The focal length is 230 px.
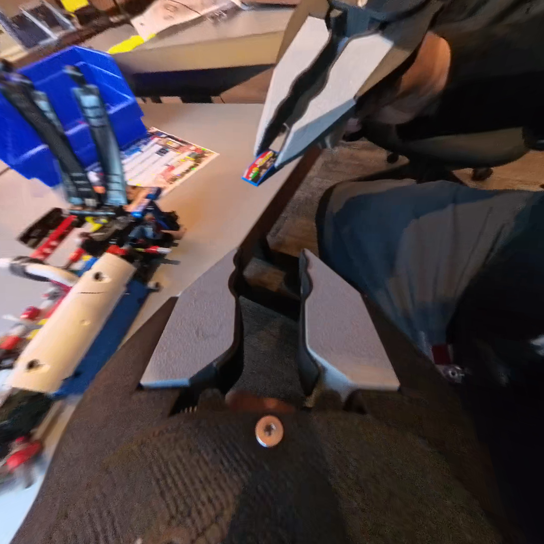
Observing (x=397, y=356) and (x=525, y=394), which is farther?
(x=525, y=394)

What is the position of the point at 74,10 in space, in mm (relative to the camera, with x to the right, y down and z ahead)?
(-1173, -1554, 1358)

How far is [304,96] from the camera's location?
17.8cm

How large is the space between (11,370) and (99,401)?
14.2cm

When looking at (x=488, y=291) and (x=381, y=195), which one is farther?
(x=381, y=195)

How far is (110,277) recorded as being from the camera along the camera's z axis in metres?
0.18

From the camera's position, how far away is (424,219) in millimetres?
298

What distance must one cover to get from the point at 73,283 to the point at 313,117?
0.671 feet

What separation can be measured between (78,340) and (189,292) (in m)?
0.12

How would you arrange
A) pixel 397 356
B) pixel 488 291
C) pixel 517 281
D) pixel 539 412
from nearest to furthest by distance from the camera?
pixel 397 356 < pixel 539 412 < pixel 517 281 < pixel 488 291

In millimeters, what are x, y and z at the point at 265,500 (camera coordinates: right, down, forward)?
(-1, 41, 41)

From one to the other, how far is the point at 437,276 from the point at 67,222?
391 millimetres

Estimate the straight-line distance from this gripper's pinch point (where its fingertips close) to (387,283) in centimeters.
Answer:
20.3

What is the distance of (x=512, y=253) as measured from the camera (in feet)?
0.73

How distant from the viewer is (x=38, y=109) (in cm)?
15.5

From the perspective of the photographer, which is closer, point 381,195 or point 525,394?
point 525,394

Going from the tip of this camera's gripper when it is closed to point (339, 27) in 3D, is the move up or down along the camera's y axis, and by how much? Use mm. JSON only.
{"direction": "up", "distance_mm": 159}

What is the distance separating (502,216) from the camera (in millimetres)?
267

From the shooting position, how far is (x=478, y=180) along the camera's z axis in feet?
3.36

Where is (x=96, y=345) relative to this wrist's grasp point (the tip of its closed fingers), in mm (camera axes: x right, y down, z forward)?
(-131, 70, 18)

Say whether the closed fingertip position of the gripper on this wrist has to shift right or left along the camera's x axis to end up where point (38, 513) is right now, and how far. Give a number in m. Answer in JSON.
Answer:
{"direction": "left", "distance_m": 0.043}

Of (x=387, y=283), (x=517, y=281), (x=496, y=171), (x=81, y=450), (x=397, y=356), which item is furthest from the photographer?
(x=496, y=171)

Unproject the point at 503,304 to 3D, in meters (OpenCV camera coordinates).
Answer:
(0.200, 0.028, 0.197)

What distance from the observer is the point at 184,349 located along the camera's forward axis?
0.07 m

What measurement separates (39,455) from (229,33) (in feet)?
1.69

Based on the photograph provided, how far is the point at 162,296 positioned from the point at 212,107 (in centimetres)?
37.8

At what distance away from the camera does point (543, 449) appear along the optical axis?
140 mm
